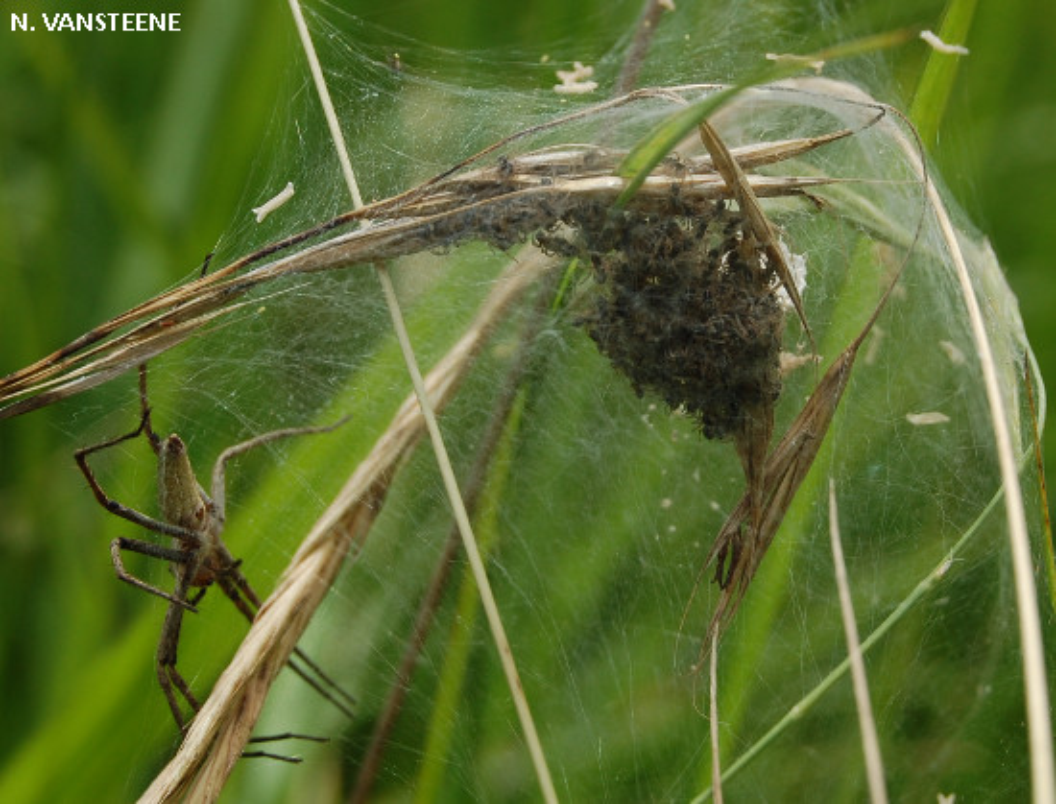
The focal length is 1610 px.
| camera range to the cluster of spiderlings near column 684, row 309 (millimetres) | 120 |
| the dried plant sheath near column 776, row 486 camera range (millimetres) | 124 |
| the nursery web spider near column 192, row 549 camera depth (millimetres) | 144 |
| the point at column 970, row 440 to the cluster of spiderlings near column 684, row 309 dist (millimetres) | 40 |
| distance from the nursery web spider near column 192, row 549 to the point at column 807, row 557 (millimetres) | 55 |
| camera-to-point at column 1003, row 626 distance (millimetres) | 149 |
| the point at column 960, row 532 camera distance (millimetres) | 143 |
